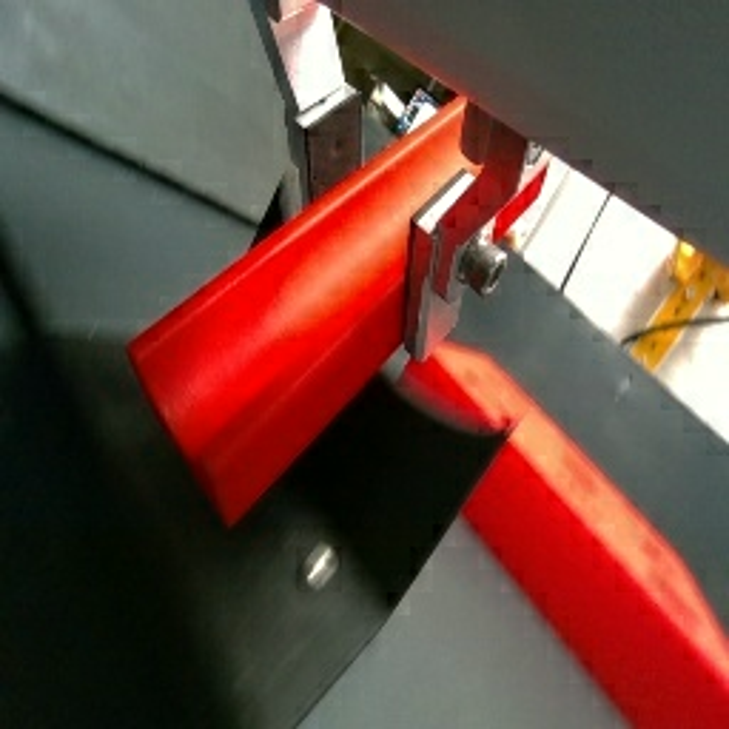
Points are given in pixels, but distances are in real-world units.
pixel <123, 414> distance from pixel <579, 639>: 9.9 inches
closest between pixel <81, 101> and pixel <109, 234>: Pixel <109, 234>
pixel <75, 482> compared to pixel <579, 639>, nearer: Pixel <75, 482>
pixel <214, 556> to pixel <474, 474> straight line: 3.2 inches
